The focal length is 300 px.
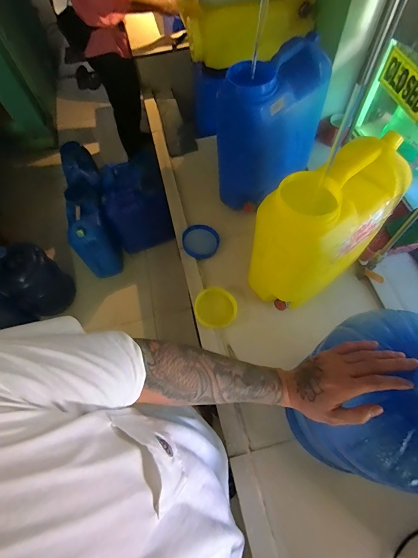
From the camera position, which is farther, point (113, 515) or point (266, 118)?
point (266, 118)

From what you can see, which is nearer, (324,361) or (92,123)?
(324,361)

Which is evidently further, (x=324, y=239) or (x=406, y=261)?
(x=406, y=261)

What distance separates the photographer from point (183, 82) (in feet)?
4.610

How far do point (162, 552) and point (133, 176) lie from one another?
4.594ft

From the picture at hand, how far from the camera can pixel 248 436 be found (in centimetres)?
73.1

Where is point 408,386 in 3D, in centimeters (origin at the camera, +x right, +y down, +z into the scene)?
(24.8, 13.3, 37.2)

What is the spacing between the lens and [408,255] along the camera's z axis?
93.2 centimetres

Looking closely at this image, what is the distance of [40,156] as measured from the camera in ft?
7.067

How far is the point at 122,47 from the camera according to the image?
4.579 ft

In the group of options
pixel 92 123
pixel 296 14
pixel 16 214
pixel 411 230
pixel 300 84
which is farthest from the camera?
pixel 92 123

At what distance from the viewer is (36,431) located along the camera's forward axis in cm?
18.4

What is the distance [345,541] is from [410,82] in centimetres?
117.2

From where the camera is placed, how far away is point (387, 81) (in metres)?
0.941

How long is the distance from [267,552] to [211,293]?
1.960 ft

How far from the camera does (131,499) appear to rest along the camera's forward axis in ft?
0.702

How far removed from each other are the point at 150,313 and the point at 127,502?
150.1 centimetres

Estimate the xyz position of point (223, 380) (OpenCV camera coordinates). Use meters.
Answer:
(0.020, 0.138, 0.407)

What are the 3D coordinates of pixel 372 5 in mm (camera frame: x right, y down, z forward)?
(477, -799, 874)

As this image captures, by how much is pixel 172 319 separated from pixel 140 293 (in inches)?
9.35

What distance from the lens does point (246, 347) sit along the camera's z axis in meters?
1.068

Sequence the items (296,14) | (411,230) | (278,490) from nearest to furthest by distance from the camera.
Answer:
(278,490)
(411,230)
(296,14)

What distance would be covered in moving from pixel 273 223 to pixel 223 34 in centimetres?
75.5
